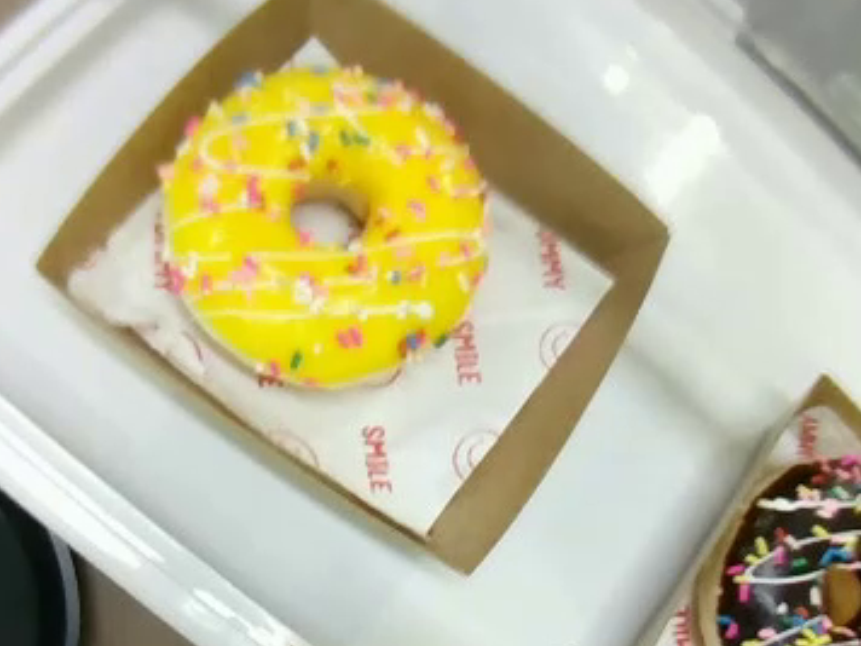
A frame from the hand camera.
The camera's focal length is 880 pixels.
### When the yellow donut at (x=310, y=313) is moved to the tray at (x=794, y=277), does it go right or left in the photo?
Options: right | left
right

### To bring the dark sprinkled donut at (x=821, y=593) to the yellow donut at (x=310, y=313), is the motion to the right or to the left in the image?
Options: right | left
left

### can you tell me if the tray at (x=794, y=277) is down or up from the dark sprinkled donut at (x=821, y=593) in the picture?
Options: up | down
up

### Is the yellow donut at (x=310, y=313) narrow enough relative to a 6 cm gripper opening?
Options: Yes | No
No

### Which vertical direction in the frame gets the dark sprinkled donut at (x=821, y=593) over to the yellow donut at (x=310, y=313)?
Options: down | up
up

